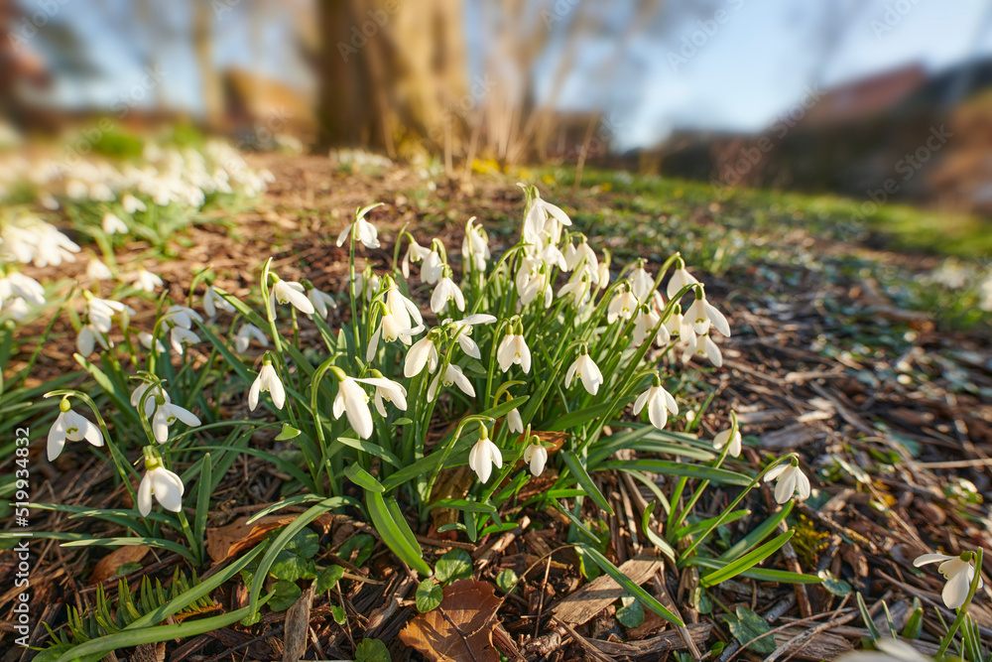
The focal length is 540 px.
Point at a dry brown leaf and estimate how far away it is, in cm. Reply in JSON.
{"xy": [249, 533], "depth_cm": 24.7}
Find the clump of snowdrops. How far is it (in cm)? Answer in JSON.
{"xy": [426, 396], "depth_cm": 26.5}
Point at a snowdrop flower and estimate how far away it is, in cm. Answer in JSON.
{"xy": [953, 576], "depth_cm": 21.2}
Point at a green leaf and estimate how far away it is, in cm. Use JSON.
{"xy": [632, 587], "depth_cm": 23.8}
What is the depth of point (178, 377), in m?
0.310
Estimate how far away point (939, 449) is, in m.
0.394
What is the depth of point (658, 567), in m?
0.274
